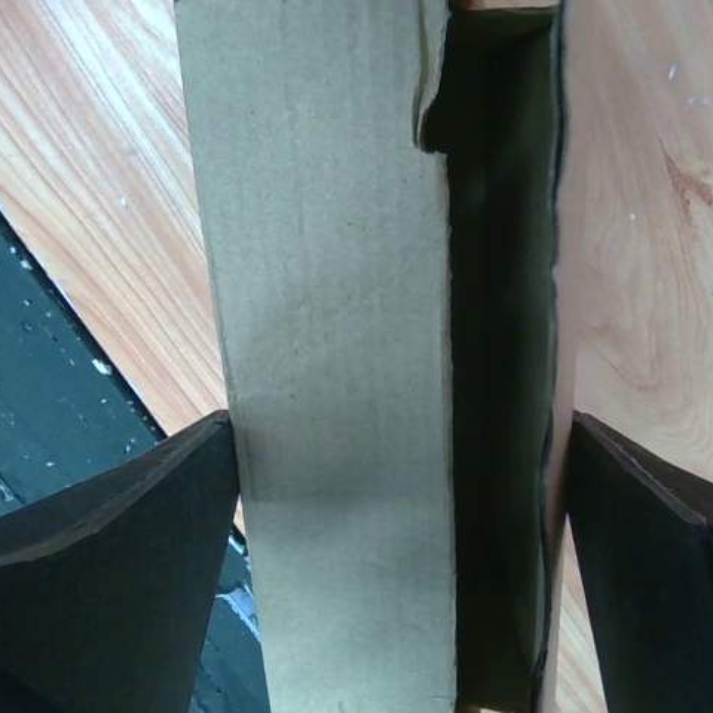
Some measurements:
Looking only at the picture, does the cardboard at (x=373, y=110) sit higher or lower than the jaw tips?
higher
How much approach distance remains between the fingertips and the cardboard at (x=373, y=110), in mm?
17
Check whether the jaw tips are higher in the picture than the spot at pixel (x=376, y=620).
yes
